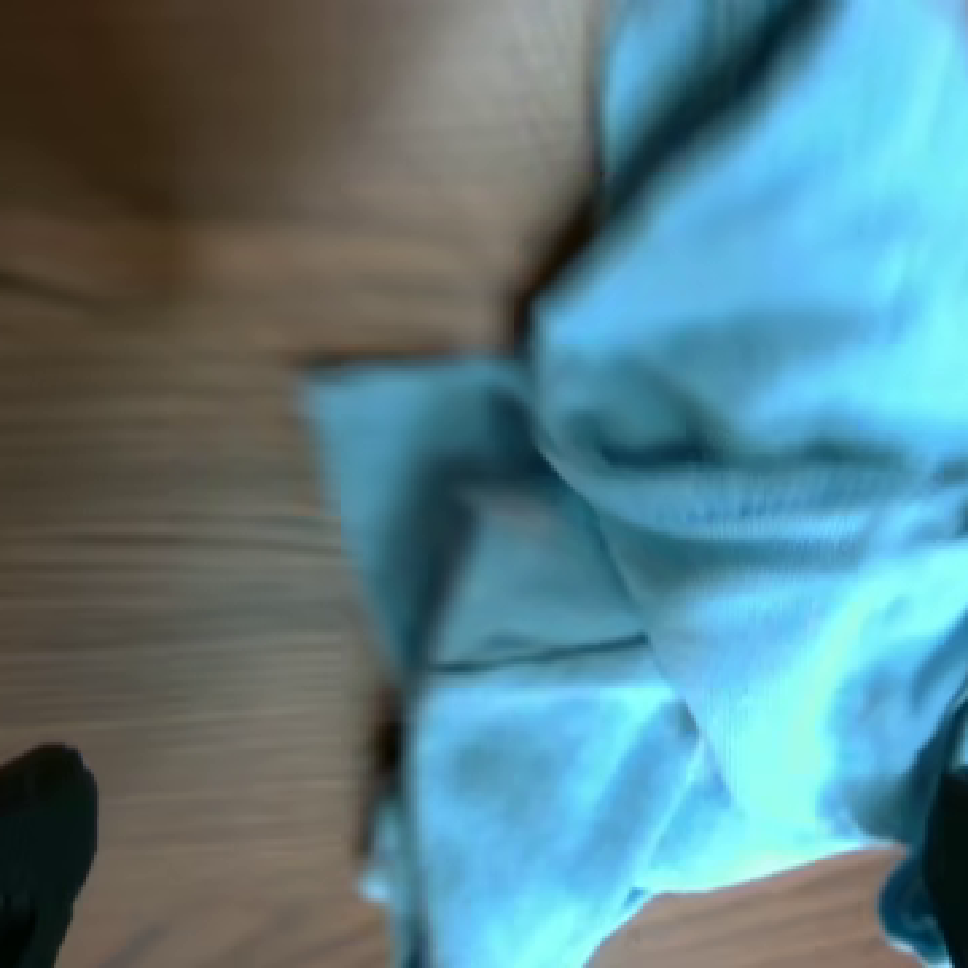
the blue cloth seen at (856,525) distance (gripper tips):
3.6 inches.
